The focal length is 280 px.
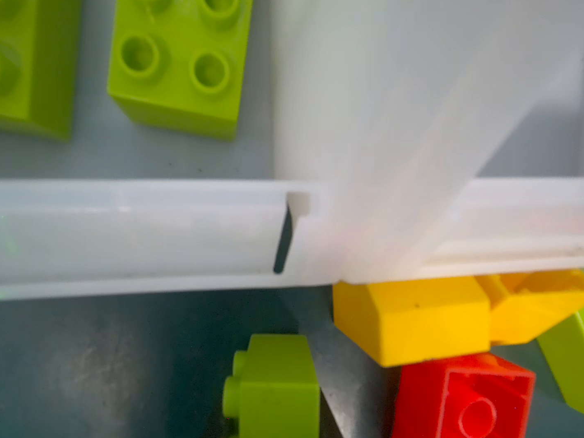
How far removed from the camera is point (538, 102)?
0.385ft

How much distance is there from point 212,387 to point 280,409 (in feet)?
0.122

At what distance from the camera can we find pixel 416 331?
7.3cm

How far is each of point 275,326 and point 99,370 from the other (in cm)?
5.8

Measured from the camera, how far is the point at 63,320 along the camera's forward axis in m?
0.076

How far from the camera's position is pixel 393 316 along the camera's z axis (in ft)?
0.231

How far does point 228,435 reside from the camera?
69mm

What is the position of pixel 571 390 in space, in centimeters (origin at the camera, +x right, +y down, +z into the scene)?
(10.9, 6.3, 11.7)

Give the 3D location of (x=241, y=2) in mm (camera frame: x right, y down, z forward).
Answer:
(-13, -48, 70)

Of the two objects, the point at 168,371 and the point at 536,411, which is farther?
the point at 536,411

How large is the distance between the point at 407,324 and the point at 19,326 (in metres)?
0.112

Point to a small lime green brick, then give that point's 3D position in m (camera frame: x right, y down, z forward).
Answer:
(273, 395), at (-0.005, 0.039, 0.062)

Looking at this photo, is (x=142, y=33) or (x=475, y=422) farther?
(x=475, y=422)

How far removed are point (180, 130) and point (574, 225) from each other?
0.337 ft

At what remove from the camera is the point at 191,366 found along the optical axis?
8.6cm

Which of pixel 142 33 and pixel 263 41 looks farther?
pixel 263 41

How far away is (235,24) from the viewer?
0.229ft

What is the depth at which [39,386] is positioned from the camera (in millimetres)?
74
